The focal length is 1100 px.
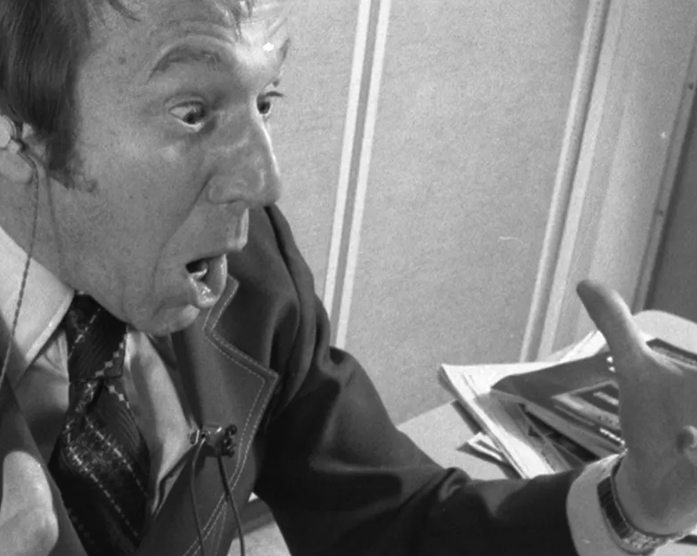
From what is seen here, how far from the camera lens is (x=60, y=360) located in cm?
92

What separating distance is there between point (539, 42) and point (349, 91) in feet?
2.03

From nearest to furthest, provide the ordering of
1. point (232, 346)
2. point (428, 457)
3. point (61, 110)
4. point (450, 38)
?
point (61, 110) < point (232, 346) < point (428, 457) < point (450, 38)

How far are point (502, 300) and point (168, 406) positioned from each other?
1.95 meters

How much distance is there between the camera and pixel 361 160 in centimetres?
225

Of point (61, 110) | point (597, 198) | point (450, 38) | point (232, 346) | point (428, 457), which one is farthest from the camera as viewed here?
point (597, 198)

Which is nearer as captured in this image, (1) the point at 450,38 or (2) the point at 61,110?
(2) the point at 61,110

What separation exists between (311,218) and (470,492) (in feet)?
3.96

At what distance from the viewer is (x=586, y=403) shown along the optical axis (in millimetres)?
1369

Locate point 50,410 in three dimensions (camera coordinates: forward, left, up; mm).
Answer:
(907, 243, -108)

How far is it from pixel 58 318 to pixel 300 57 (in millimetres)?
1228

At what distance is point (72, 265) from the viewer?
89 cm

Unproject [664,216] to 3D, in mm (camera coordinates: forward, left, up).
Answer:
(3121, -908, 176)

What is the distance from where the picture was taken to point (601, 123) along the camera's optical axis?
9.21 feet

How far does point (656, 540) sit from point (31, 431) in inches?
21.0

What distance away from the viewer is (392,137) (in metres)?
2.30

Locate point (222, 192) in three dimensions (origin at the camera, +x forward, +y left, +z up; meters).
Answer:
(0.85, 0.10, 0.06)

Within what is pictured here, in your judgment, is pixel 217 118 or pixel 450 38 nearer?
pixel 217 118

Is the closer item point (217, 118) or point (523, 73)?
point (217, 118)

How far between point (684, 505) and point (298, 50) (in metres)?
1.35

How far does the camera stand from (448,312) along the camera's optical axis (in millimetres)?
2683

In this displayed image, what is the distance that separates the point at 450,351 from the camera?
2.75 meters

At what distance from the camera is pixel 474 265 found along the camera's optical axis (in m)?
2.70
